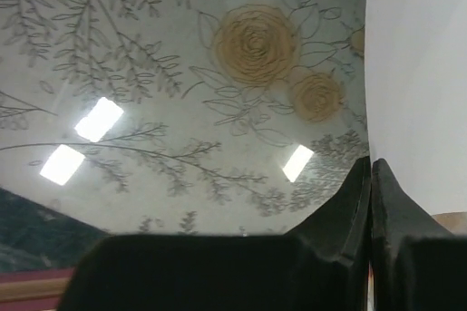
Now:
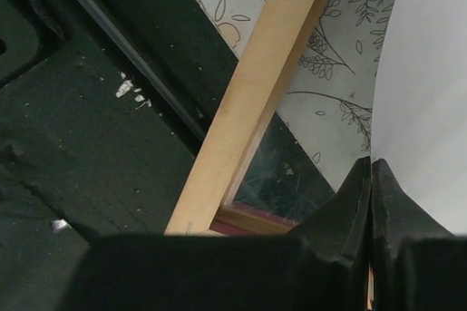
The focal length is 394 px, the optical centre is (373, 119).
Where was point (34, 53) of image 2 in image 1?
moved
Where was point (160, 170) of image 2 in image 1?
out of view
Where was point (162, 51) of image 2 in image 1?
out of view
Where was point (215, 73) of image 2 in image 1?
out of view
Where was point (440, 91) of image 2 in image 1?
[165, 104]
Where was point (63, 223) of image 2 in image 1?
out of view
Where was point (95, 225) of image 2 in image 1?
out of view
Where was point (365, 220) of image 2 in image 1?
on the gripper
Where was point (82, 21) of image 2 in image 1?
moved
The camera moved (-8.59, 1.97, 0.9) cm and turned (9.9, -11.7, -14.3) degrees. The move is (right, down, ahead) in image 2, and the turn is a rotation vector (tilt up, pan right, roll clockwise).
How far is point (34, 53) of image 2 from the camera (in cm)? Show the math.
Match in image 1: it moved, so can't triangulate
Estimated depth ≈ 14.1 cm
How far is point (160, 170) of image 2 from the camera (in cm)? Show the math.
Match in image 1: out of view, so can't triangulate
Estimated depth ≈ 16.8 cm
